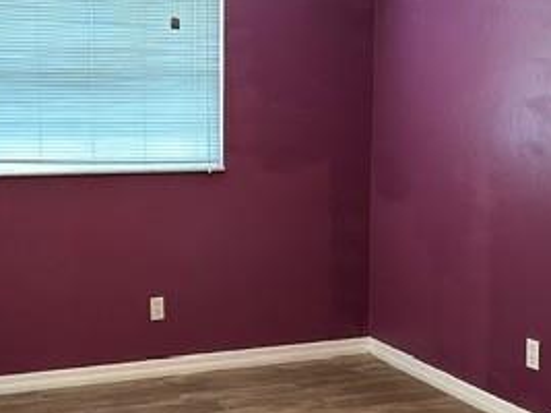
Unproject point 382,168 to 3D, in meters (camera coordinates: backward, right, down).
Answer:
(-4.81, 0.56, -0.20)

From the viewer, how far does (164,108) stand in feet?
14.5

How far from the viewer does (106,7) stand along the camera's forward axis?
13.9 ft

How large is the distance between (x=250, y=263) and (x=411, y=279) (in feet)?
2.68

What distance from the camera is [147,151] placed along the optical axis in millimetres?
4410

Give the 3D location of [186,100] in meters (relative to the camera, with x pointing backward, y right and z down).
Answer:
(-4.47, -0.45, -0.53)

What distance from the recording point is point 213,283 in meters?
4.60

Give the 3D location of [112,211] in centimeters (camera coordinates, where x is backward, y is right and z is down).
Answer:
(-432, -80, 2)

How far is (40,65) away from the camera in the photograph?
13.5 ft

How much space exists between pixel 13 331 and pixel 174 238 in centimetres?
91

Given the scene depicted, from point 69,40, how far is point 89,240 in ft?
3.16

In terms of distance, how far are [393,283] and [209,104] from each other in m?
1.34

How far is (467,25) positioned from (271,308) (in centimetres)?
172

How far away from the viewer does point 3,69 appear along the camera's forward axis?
13.3 feet

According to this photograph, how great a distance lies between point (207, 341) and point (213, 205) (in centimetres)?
70

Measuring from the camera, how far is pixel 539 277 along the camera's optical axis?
384cm

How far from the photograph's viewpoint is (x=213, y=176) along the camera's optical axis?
4533 millimetres

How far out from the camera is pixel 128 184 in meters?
4.35
